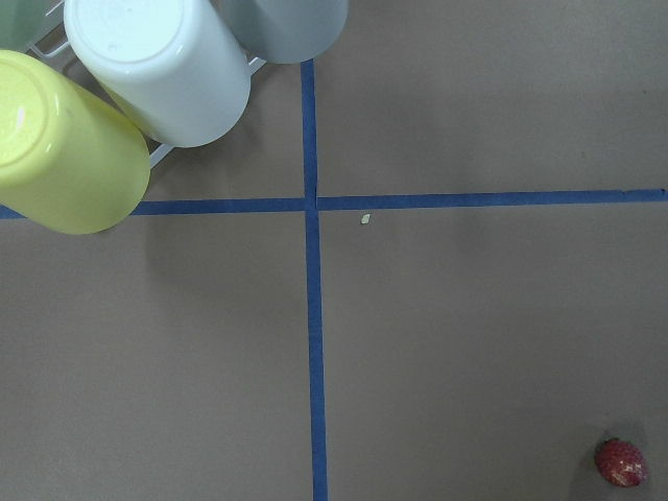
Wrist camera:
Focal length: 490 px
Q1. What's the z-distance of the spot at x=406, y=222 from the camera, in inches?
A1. around 13.8in

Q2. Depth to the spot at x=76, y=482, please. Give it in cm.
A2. around 32.4cm

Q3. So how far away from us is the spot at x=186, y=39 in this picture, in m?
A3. around 0.199m

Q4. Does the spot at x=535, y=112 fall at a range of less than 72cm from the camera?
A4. yes

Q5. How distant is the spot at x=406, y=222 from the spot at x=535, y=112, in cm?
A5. around 13.0cm

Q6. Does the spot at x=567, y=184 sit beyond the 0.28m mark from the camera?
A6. yes

